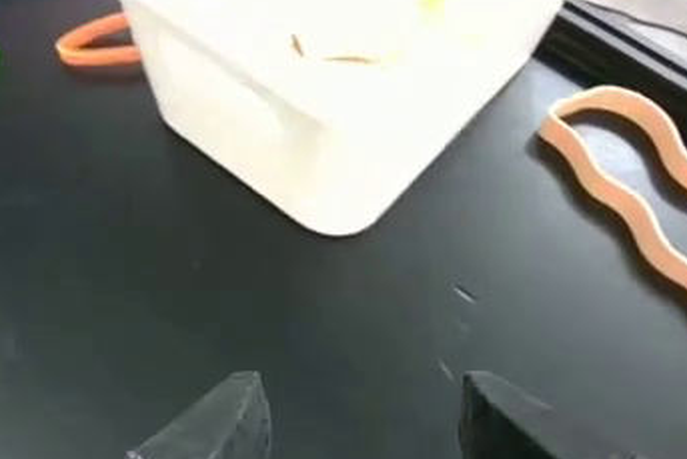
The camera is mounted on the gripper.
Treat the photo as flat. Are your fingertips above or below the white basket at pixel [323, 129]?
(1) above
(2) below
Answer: (2) below
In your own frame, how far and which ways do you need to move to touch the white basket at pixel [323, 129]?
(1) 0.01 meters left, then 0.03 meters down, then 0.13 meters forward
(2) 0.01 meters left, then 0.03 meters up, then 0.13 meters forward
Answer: (2) 0.01 meters left, then 0.03 meters up, then 0.13 meters forward
